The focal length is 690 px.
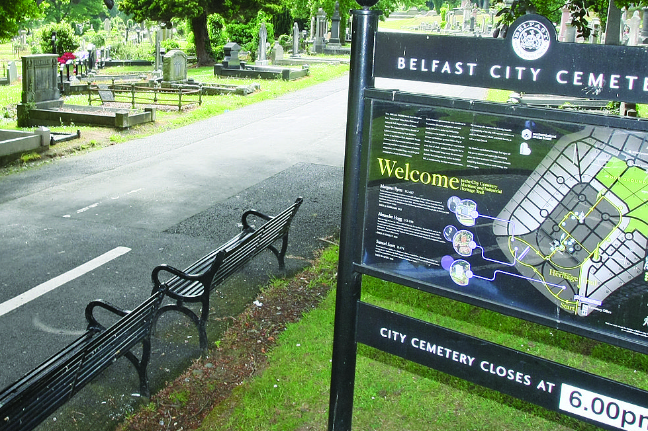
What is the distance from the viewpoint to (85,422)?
4.79 metres

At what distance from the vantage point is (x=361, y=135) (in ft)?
11.5

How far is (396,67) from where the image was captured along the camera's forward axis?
11.0ft

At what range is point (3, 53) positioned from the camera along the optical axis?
49980 mm

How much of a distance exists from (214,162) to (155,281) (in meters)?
8.20

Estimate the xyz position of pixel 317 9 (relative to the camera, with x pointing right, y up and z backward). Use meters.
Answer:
(-0.51, 13.43, -44.27)

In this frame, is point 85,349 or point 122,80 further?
point 122,80

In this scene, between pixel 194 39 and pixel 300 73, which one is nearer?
pixel 300 73

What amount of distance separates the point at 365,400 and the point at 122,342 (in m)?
1.74

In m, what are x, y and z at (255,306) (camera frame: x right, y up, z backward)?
(-0.68, -0.87, -6.72)

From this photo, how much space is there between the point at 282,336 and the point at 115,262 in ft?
9.59

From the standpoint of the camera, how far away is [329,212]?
10.2 meters

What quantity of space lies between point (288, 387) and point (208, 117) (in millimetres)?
16048

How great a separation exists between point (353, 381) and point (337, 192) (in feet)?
25.5

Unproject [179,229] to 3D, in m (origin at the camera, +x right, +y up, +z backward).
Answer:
(-1.96, -0.19, -9.18)

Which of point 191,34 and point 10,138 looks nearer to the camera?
point 10,138

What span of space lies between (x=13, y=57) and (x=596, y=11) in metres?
40.3

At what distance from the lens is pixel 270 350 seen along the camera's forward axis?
18.8 ft

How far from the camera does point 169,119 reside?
1912 cm

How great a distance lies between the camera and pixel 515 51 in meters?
3.03

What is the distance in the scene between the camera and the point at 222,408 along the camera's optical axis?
15.8 ft

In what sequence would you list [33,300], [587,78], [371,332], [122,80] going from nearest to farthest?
[587,78] → [371,332] → [33,300] → [122,80]

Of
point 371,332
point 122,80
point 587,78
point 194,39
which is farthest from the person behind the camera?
point 194,39
